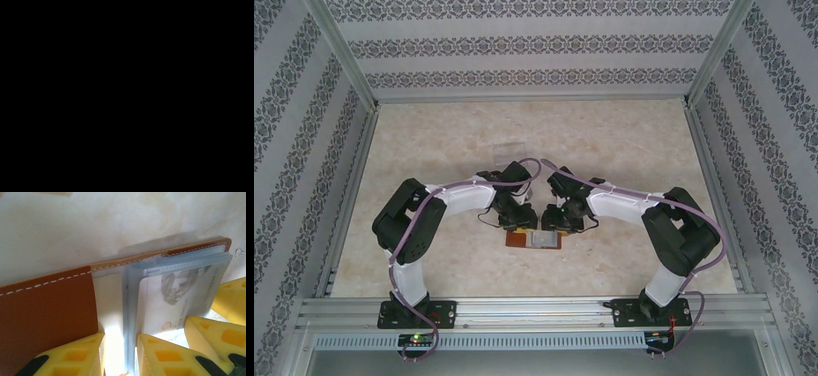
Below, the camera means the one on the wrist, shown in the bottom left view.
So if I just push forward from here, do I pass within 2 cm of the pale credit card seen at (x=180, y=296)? no
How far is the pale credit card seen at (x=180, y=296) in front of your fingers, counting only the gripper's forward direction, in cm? approx. 0.6 cm
